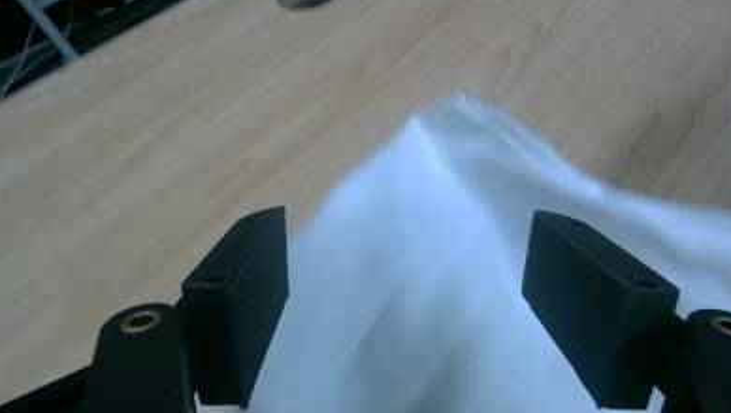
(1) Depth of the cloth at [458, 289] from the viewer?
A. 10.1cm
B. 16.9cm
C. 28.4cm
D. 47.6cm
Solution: B. 16.9cm
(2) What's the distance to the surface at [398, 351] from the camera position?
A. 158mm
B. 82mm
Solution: A. 158mm
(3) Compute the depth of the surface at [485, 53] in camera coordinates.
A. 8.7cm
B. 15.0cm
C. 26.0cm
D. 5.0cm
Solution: C. 26.0cm
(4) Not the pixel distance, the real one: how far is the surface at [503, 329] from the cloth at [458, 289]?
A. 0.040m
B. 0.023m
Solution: B. 0.023m
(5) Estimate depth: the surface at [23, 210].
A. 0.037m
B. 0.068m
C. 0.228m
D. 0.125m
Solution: C. 0.228m
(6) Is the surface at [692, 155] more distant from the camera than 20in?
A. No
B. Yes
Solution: A. No
